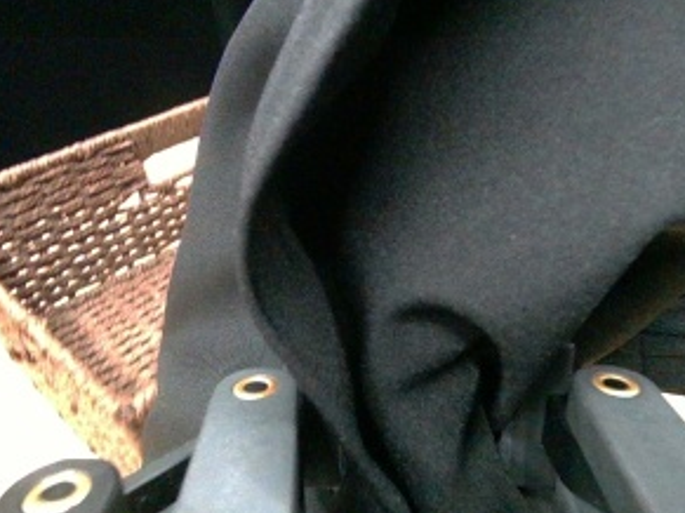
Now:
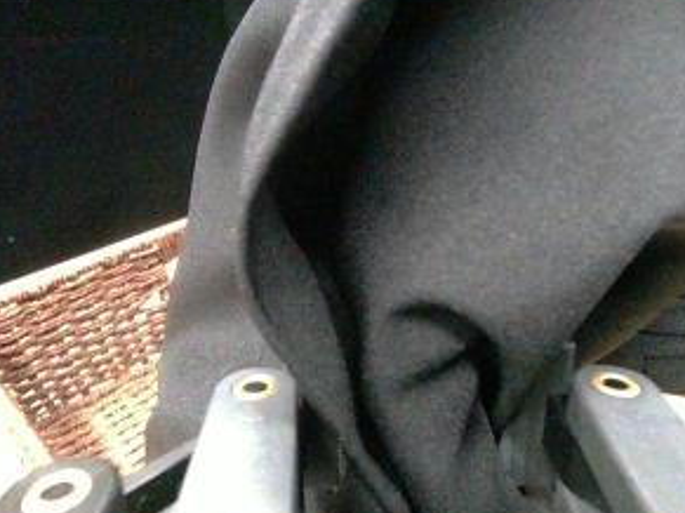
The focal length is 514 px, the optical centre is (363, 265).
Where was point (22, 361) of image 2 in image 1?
[0, 256]
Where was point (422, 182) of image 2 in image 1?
moved
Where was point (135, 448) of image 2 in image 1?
[124, 342]
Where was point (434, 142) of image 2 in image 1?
moved
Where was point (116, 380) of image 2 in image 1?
[102, 283]
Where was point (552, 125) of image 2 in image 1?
moved
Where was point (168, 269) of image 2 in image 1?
[147, 167]
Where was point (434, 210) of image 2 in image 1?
moved
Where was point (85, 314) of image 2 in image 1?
[62, 209]
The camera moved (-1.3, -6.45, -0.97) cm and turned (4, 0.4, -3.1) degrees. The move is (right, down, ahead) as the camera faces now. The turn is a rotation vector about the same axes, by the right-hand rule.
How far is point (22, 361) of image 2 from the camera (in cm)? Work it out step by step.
In image 1: (0, 256)
Lens distortion: small
With the camera's turn undone = (0, 256) rotated by (-4, -0.4, 3.1) degrees = (-5, 272)
Shift in y = 272 − 361 = -89 px
Pixels from centre = 272 − 265 = 7 px
Depth = (focal length × move down − pixels from centre × move ahead) / shift = (514 × (-6.45) − 7 × (-0.97)) / (-89) = (-3315.3 − (-6.79)) / (-89) = -3308.51 / (-89) = 37.2 cm
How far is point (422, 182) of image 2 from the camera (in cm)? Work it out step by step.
In image 1: it moved, so can't triangulate
Depth ≈ 7.4 cm
